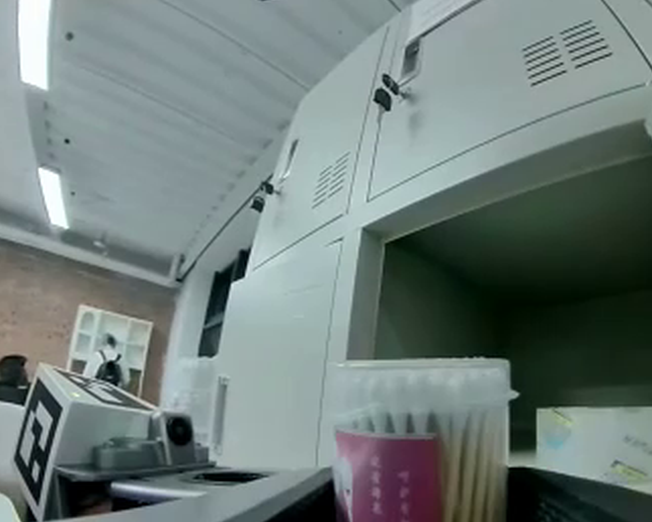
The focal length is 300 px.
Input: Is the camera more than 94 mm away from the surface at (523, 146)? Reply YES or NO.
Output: YES
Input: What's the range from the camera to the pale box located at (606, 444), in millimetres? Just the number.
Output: 111
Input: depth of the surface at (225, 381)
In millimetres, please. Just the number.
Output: 455
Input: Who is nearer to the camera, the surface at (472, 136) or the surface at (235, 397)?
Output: surface at (472, 136)
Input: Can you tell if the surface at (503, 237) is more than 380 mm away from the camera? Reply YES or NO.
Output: NO
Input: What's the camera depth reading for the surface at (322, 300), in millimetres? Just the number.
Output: 318
